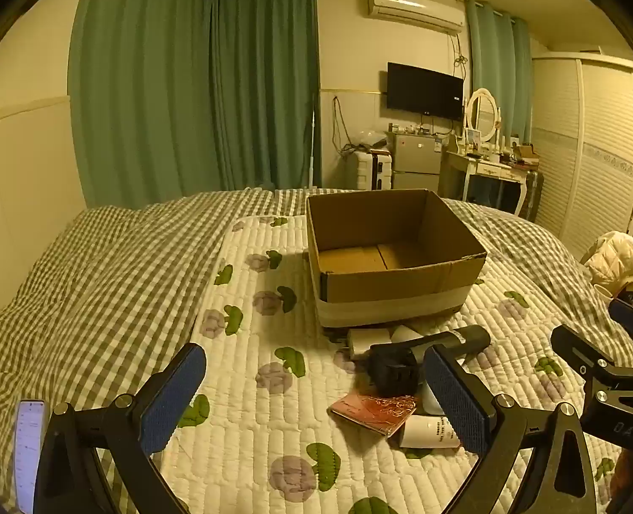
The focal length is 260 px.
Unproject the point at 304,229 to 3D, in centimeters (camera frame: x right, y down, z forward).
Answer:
(-2.4, -5.5, 51.3)

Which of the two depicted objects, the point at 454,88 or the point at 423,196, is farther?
the point at 454,88

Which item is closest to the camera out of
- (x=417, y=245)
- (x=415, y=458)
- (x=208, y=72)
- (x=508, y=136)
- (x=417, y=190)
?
(x=415, y=458)

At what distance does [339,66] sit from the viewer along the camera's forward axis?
172.7 cm

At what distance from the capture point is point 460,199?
1.879 meters

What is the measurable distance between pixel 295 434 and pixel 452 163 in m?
2.285

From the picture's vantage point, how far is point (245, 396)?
231 millimetres

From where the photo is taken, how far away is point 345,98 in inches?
73.09

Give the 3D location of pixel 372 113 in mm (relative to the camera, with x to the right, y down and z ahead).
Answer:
(465, -1204, 1902)

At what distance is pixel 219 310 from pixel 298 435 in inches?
7.51

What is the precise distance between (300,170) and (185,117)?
3.589ft

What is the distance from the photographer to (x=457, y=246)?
1.107 ft

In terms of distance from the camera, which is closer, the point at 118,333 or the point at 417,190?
the point at 118,333

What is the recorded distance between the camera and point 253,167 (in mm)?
2167

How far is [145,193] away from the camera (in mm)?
1097

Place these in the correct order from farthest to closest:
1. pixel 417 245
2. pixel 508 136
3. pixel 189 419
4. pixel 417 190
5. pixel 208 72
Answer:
pixel 508 136
pixel 208 72
pixel 417 245
pixel 417 190
pixel 189 419

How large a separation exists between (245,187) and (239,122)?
592mm

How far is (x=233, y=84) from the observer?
1.791 m

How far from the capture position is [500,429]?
0.156 ft

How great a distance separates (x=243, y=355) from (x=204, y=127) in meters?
2.040

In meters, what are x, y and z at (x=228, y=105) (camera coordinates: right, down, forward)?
(-0.743, -1.308, 1.872)

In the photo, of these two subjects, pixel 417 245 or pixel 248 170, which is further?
pixel 248 170

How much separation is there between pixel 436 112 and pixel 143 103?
7.047 feet
